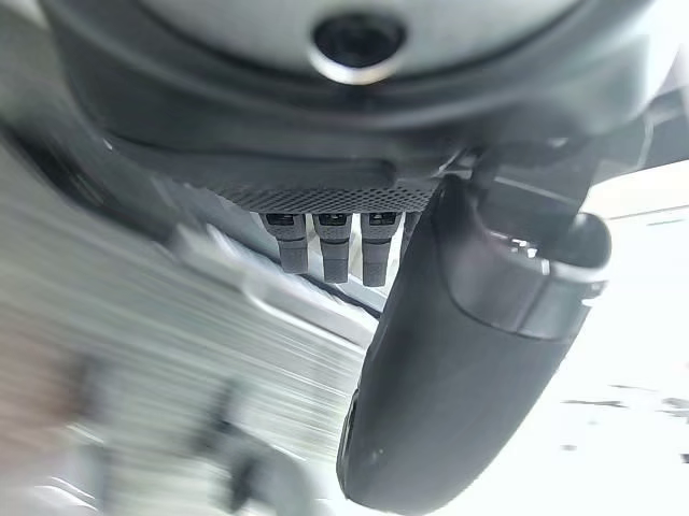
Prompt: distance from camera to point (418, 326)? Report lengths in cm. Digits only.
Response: 7.1

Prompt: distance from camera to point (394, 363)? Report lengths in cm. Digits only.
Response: 7.6

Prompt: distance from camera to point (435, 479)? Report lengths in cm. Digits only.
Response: 8.5

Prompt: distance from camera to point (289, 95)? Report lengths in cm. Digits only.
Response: 4.9

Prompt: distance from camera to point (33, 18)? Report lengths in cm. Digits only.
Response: 19.0

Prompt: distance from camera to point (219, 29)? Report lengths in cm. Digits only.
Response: 4.2

